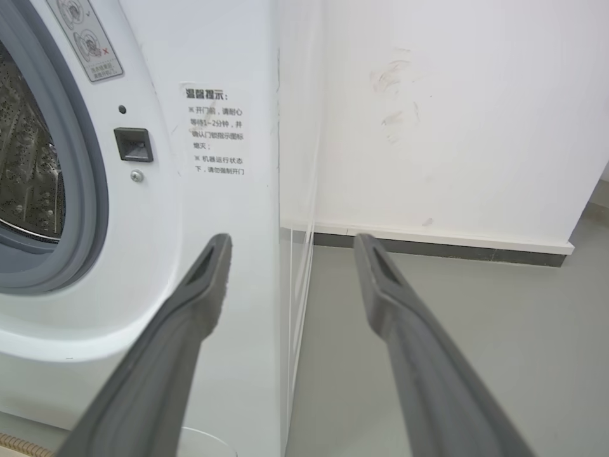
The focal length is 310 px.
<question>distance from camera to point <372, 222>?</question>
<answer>88.3 centimeters</answer>
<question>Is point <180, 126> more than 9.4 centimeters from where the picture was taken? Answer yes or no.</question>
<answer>Yes</answer>
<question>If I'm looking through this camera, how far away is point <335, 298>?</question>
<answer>76.5 centimeters</answer>
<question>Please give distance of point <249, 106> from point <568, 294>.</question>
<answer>96.0 centimeters</answer>
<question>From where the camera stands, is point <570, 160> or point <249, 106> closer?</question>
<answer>Point <249, 106></answer>
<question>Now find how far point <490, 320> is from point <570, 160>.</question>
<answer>41.2 centimeters</answer>
